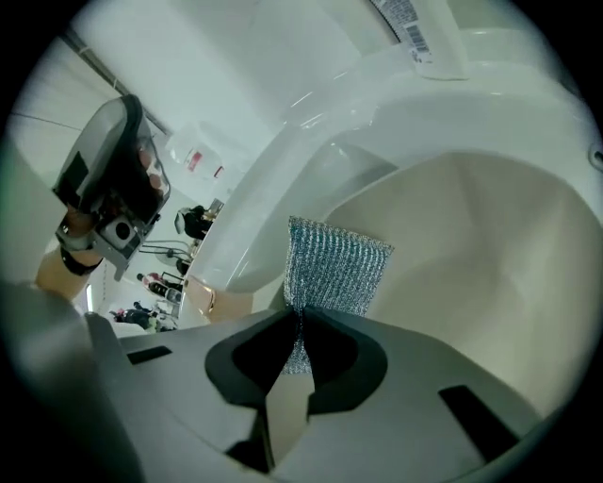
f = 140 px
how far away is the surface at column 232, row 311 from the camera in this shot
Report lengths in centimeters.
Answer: approx. 12.3 centimeters
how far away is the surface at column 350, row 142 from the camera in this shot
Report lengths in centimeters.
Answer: approx. 15.7 centimeters
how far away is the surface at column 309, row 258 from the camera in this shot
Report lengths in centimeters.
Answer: approx. 10.8 centimeters
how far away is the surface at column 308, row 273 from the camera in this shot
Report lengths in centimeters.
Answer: approx. 10.8 centimeters
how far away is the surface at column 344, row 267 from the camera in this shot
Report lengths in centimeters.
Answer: approx. 10.8 centimeters
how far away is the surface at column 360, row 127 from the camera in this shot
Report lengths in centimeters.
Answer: approx. 13.5 centimeters
